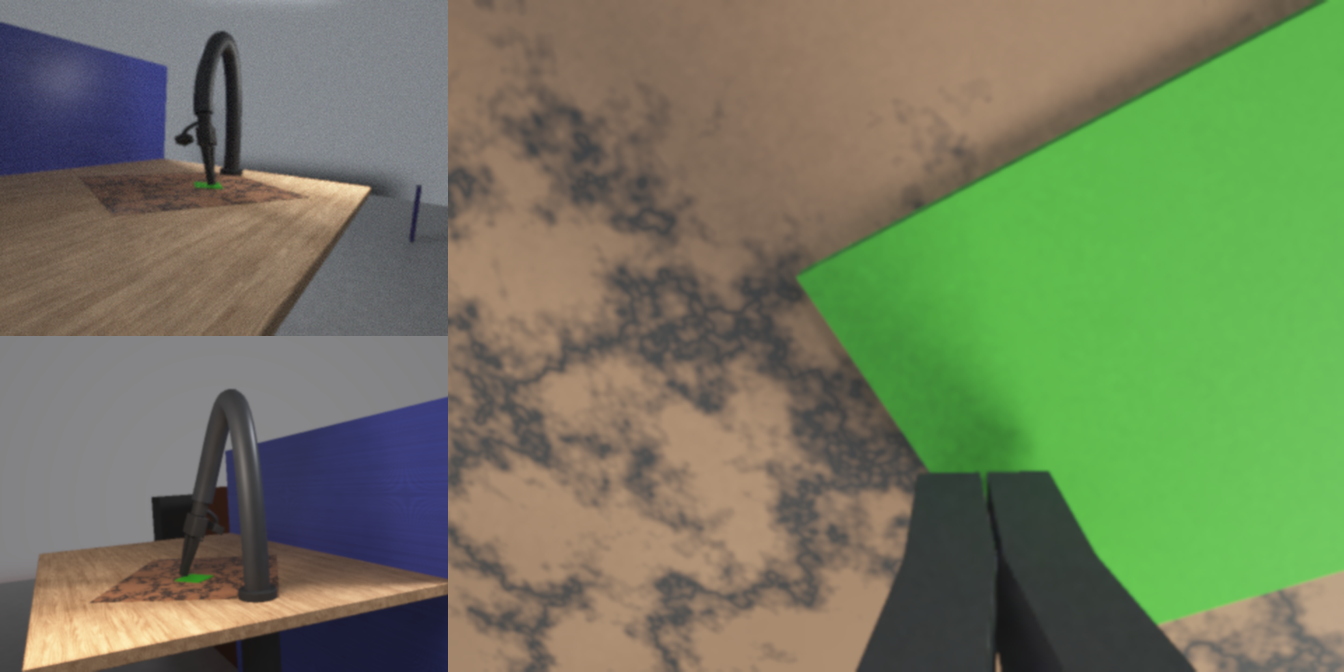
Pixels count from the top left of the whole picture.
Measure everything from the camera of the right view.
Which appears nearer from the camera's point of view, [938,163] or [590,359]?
[938,163]

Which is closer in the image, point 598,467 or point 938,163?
point 938,163

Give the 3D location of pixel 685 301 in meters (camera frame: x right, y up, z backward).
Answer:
(-0.033, 0.005, -0.148)

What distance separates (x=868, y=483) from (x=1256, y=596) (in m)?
0.067

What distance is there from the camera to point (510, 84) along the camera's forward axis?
0.136m

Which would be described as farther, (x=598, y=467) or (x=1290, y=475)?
(x=598, y=467)

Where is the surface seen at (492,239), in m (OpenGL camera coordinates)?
(-0.063, 0.015, -0.149)

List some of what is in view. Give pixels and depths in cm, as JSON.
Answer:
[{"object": "tile", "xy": [1205, 321], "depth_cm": 13.1}]

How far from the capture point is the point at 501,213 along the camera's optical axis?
0.481 ft

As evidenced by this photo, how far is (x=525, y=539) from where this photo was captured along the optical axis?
0.180 m

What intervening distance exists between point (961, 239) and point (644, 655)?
0.114 metres

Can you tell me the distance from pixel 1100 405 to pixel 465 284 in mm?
103

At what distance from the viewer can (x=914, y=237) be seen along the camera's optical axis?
13.3cm

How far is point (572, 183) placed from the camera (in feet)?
0.465

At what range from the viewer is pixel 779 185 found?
136mm

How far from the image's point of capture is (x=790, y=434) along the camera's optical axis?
157mm

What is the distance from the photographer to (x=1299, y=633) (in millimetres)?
158

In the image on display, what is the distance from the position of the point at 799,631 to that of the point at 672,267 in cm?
7.6
